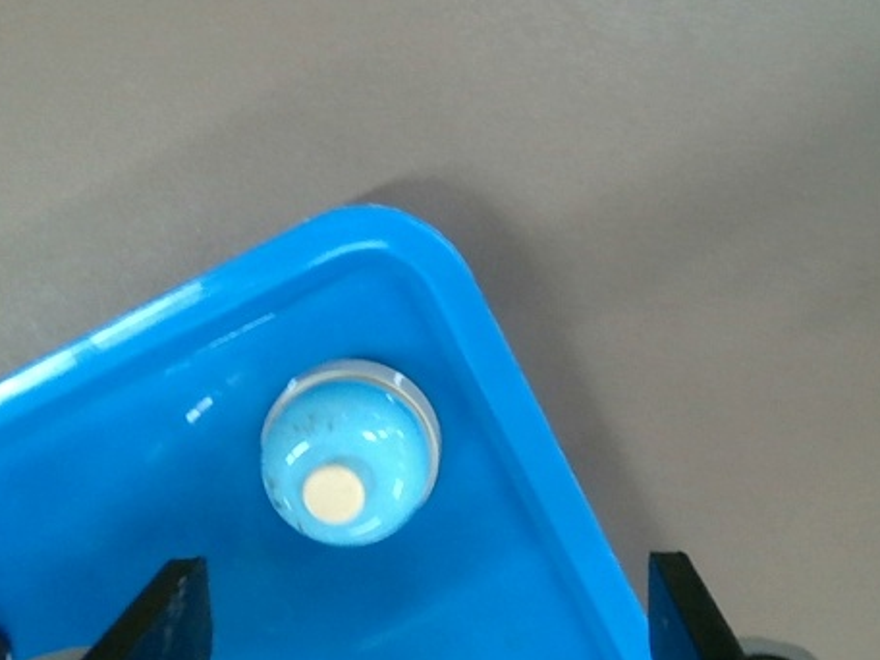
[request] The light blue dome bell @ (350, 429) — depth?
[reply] About 24.6 cm
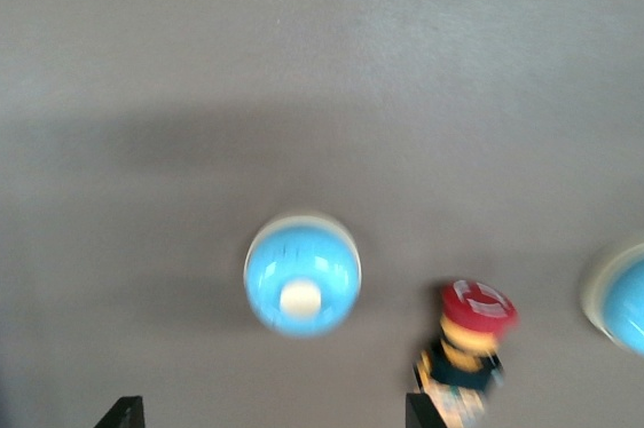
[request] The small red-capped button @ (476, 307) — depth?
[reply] About 22.8 cm
